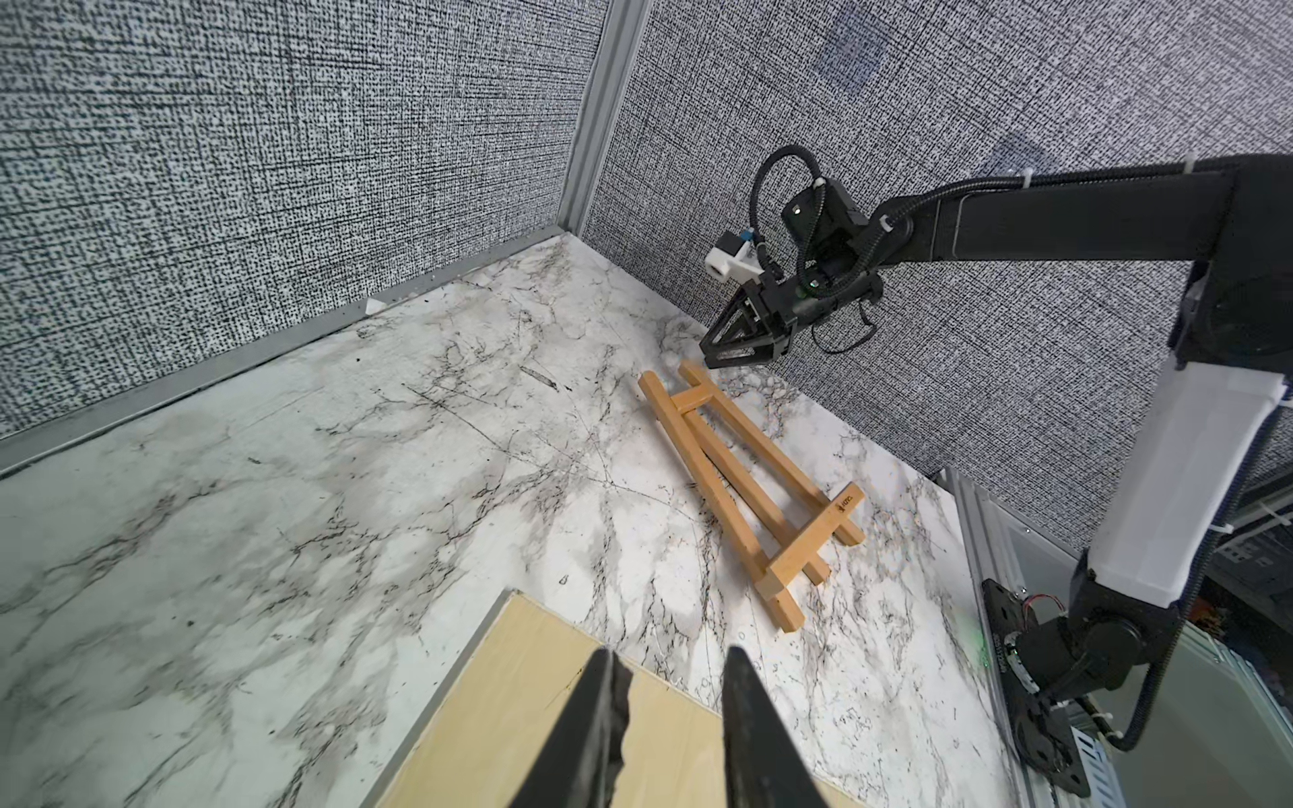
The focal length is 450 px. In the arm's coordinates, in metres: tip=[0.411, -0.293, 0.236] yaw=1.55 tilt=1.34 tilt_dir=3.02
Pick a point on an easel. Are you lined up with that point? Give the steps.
Easel: at (702, 450)
Spot straight below the gripper: below the picture
Error right in the picture ≈ 0.141 m
Error up in the picture ≈ 0.295 m
Picture right, in the arm's axes = (cos(yaw), sin(yaw)) = (cos(1.55), sin(1.55)) = (0.021, 1.000)
Picture up, in the arm's axes = (-sin(yaw), cos(yaw)) = (-1.000, 0.021)
Move = error right × picture right + error up × picture up = 0.141 × (0.021, 1.000) + 0.295 × (-1.000, 0.021) = (-0.292, 0.147) m
Target = tip + move = (0.411, -0.293) + (-0.292, 0.147) = (0.119, -0.146) m
Length of the move = √((-0.292)² + 0.147²) = 0.327 m
Lined up (within 0.02 m)? 0.327 ≥ 0.02, so no
